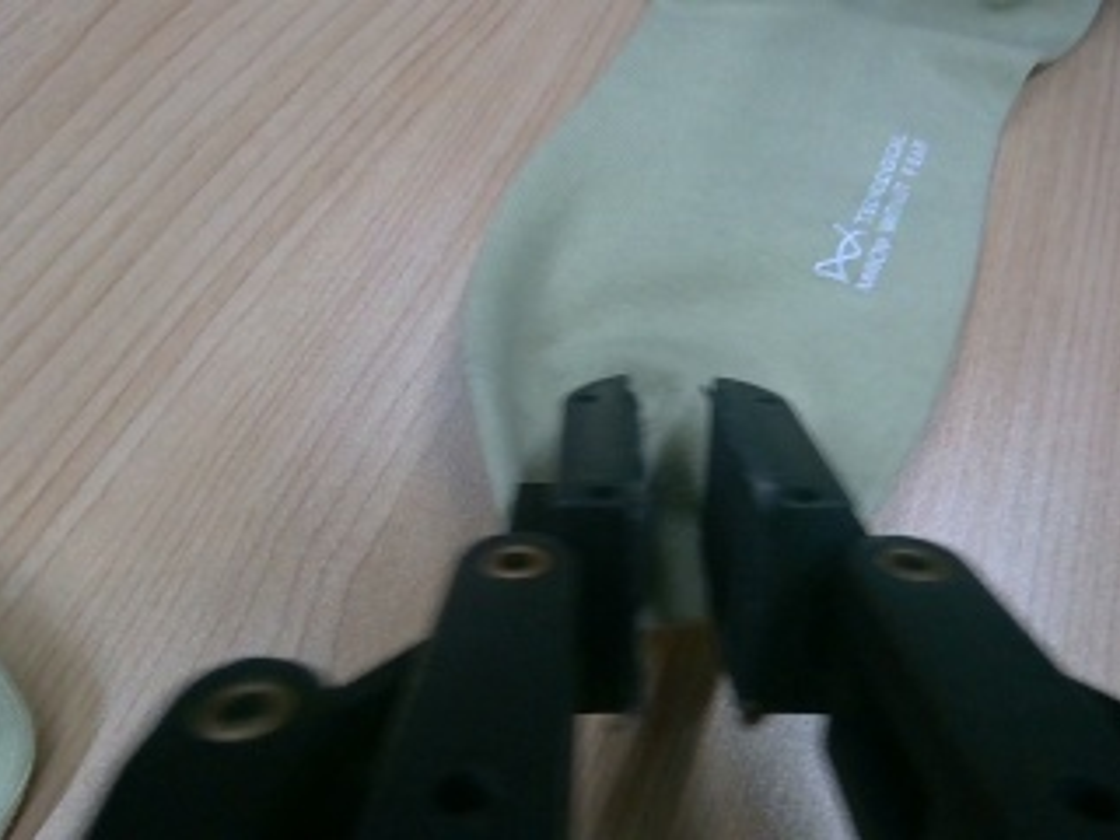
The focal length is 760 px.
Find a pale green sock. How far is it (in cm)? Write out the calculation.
Position in the image: (736, 236)
Endpoints: (531, 162), (955, 337)
Apparent size = sqrt((955 - 531)^2 + (337 - 162)^2) = 459 px
Actual size ≈ 7.7 cm
Distance = focal length * actual size / apparent size = 760 * 7.7 / 459 = 12.7 cm
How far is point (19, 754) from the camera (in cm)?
9.1
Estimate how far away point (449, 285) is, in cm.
13.1
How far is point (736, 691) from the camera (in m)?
0.08
